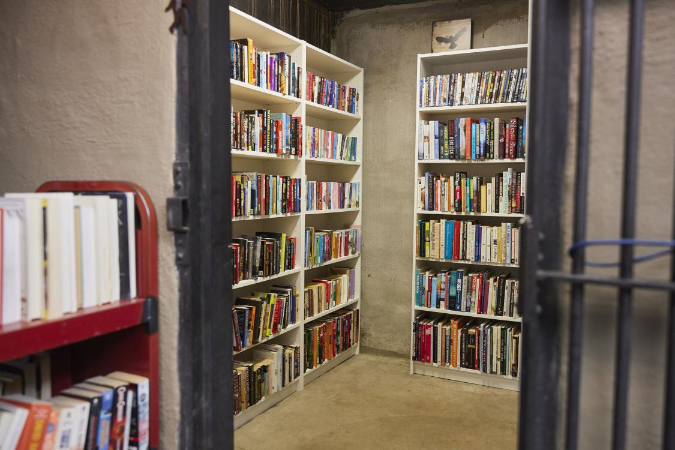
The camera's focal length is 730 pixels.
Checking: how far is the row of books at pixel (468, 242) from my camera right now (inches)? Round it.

Maybe 184 inches.

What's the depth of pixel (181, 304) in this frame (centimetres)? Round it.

256 centimetres or so.

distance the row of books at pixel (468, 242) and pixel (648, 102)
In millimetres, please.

Best guess: 2456 millimetres.

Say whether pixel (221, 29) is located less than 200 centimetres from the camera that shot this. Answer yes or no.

No.

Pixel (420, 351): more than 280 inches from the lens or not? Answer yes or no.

No.

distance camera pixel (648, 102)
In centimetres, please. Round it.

Close to 227 centimetres.

